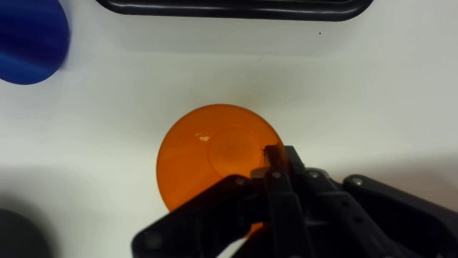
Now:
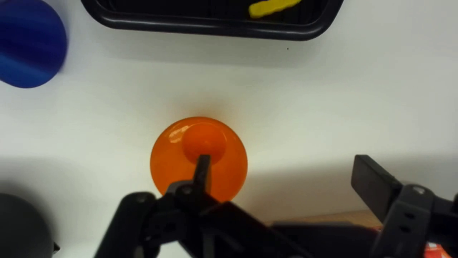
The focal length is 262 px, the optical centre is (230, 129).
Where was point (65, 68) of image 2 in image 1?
[68, 63]
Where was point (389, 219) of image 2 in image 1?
on the gripper
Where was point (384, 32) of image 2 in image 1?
[428, 11]
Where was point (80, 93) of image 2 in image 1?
[85, 91]
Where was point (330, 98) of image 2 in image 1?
[368, 88]
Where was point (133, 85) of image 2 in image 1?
[144, 80]
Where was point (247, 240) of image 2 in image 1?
on the gripper
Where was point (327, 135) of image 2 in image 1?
[366, 132]
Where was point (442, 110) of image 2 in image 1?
out of view
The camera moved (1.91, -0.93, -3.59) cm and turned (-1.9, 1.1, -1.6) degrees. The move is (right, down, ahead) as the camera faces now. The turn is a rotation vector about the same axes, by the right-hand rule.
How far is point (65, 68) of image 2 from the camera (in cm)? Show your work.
Match in image 1: (68, 63)
Lens distortion: small
Without the rotation = (68, 63) rotated by (1.9, -1.1, 1.6) degrees = (61, 48)
Parallax in y = 48 − 68 = -20 px
Pixels from centre = 48 − 129 = -81 px
Depth = (focal length × move down − pixels from centre × move ahead) ÷ parallax = (262 × (-0.93) − (-81) × (-3.59)) ÷ (-20) = (-243.66 − 290.79) ÷ (-20) = -534.45 ÷ (-20) = 26.7 cm
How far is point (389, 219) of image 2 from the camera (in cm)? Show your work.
Match in image 1: it moves with the camera, so can't triangulate
Depth by eye ≈ 8.9 cm
